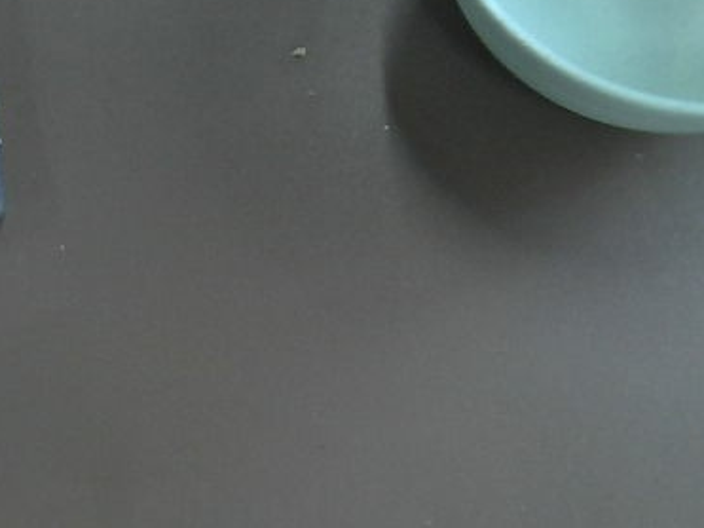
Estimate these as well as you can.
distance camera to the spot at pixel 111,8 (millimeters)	273
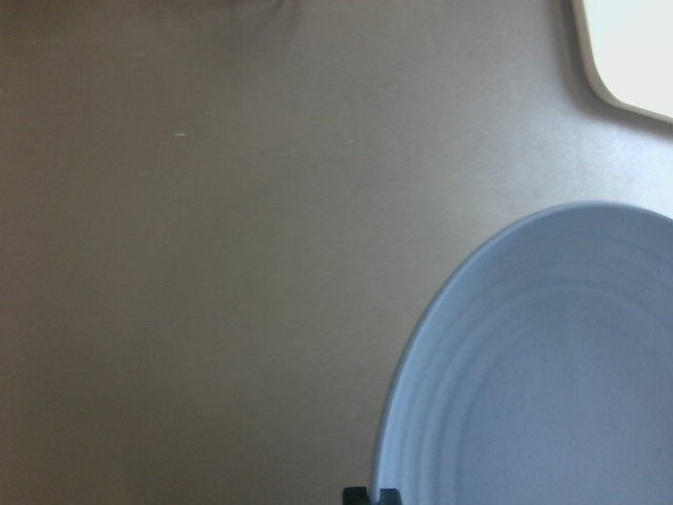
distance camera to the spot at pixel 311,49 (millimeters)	260
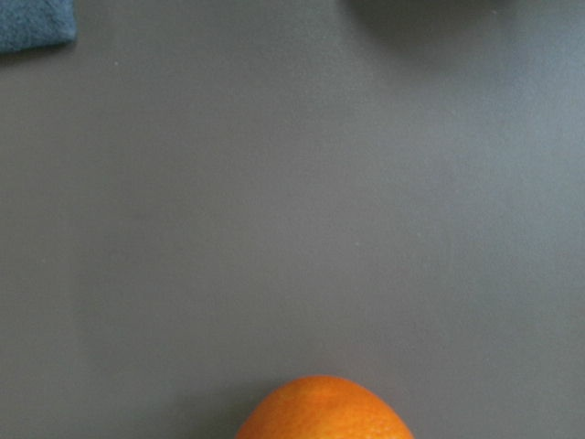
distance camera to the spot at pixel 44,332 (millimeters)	177
